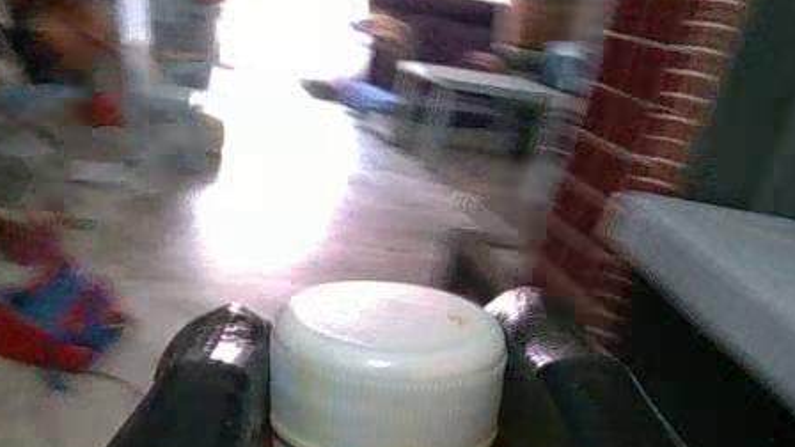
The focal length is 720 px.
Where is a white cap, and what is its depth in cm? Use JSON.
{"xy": [387, 371], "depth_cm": 7.6}
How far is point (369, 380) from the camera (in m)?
0.076
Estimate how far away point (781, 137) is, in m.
0.596
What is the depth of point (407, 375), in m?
0.076
